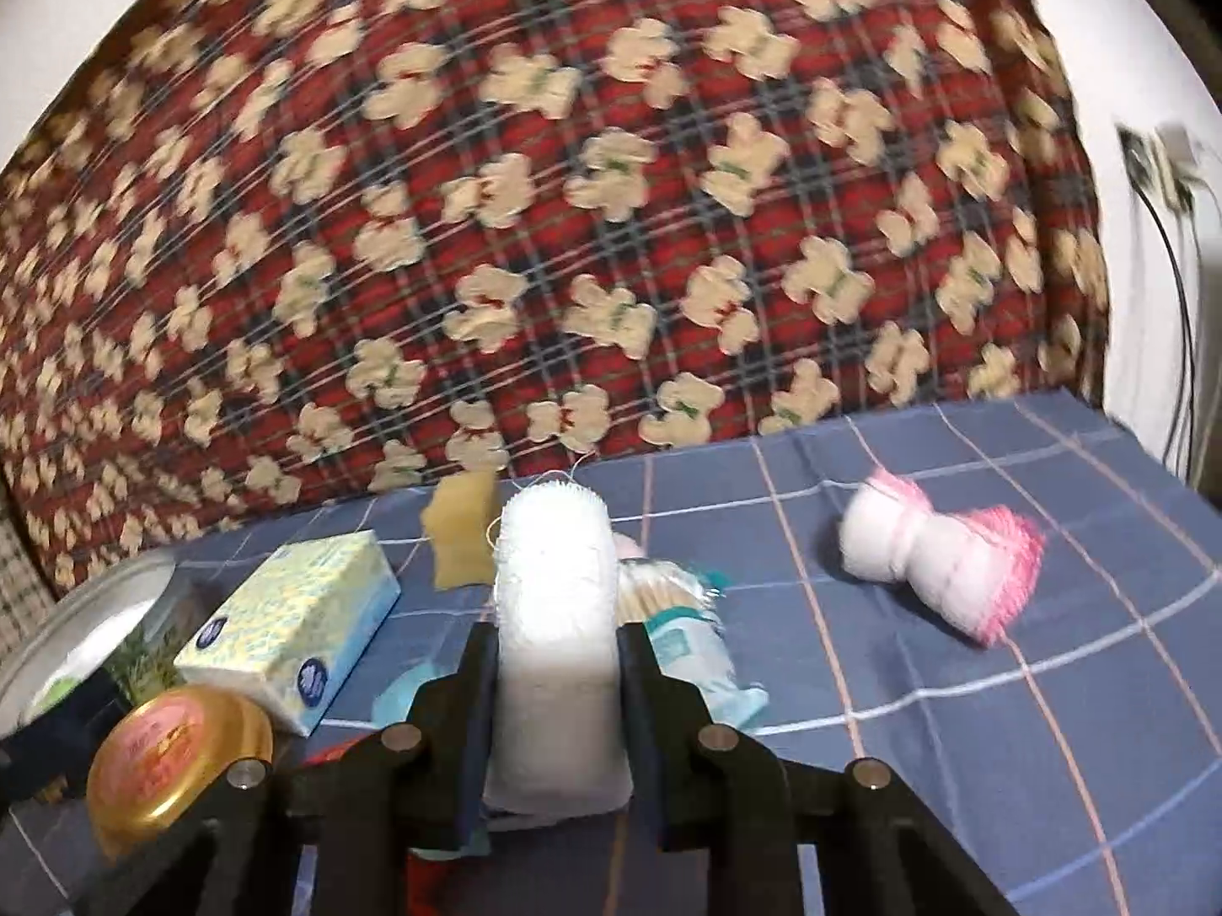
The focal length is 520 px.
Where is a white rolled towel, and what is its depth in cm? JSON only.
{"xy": [554, 599], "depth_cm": 11.3}
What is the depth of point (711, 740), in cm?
7.6
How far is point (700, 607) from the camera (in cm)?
20.9
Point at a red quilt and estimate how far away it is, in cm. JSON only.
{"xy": [549, 203], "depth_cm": 35.3}
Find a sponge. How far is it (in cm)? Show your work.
Location: (460, 544)
Edges: (456, 474), (468, 586)
Size in pixels = sqrt((468 - 456)^2 + (586 - 474)^2) = 113 px
True size: about 7.4 cm
Depth = focal length * true size / size in pixels = 520 * 7.4 / 113 = 34.1 cm
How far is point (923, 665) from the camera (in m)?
0.17
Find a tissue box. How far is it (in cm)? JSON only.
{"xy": [296, 624], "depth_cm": 24.4}
